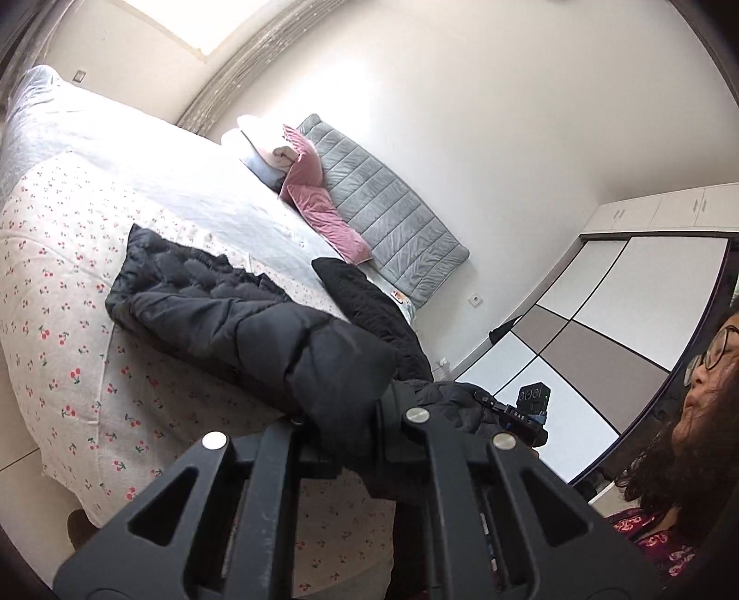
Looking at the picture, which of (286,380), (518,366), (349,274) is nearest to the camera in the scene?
(286,380)

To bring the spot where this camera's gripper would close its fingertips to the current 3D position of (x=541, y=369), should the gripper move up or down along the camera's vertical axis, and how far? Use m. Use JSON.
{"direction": "down", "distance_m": 0.403}

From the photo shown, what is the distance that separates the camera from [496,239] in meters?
2.112

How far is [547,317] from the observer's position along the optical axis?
170.8 cm

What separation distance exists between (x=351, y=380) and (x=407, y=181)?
231.7 centimetres

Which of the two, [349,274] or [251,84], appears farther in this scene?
[251,84]

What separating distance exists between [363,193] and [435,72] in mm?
1409

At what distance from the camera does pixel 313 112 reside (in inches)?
85.60

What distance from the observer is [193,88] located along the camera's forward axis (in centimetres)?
173.4

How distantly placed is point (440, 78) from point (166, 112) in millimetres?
2506

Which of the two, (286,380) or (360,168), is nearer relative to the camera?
(286,380)

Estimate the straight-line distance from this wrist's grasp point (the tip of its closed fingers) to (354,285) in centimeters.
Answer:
99.1

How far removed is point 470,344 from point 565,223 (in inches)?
55.58

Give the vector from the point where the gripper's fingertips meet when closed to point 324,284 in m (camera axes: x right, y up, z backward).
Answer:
(-0.128, 0.072, -0.919)

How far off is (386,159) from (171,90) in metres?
2.063

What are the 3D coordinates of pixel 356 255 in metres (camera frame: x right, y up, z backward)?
(-0.014, 0.248, -1.812)

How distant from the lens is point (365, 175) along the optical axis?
2.129 m

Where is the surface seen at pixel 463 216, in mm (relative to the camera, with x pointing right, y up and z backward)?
(852, 635, -2127)

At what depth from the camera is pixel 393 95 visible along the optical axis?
6.671 feet

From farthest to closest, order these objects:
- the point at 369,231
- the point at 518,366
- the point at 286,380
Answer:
the point at 369,231 → the point at 518,366 → the point at 286,380

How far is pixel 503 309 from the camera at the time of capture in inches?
86.27

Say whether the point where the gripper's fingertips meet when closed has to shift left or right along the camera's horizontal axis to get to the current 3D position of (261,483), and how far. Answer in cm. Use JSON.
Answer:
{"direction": "left", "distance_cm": 2.3}

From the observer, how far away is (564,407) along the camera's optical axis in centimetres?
98.4

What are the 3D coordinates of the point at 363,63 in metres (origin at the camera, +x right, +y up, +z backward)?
(0.045, 2.176, -2.014)

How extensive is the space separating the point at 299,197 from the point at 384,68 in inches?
63.01

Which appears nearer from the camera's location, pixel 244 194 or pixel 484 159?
pixel 244 194

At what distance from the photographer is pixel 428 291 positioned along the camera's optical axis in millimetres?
2123
